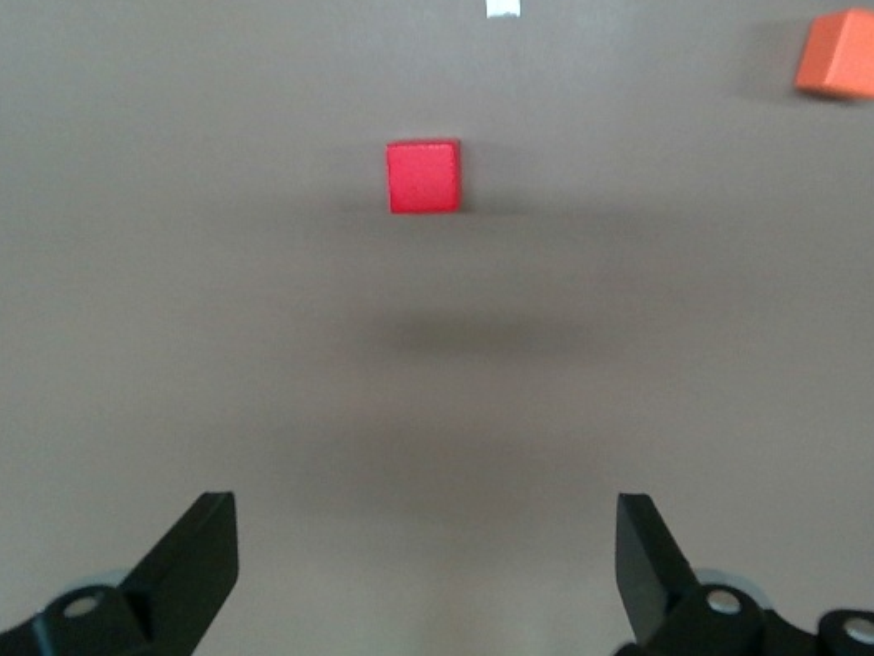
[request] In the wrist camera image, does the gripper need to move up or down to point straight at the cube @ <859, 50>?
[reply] up
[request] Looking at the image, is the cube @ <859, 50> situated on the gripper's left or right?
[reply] right
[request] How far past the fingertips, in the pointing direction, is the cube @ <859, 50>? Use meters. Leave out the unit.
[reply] 0.272
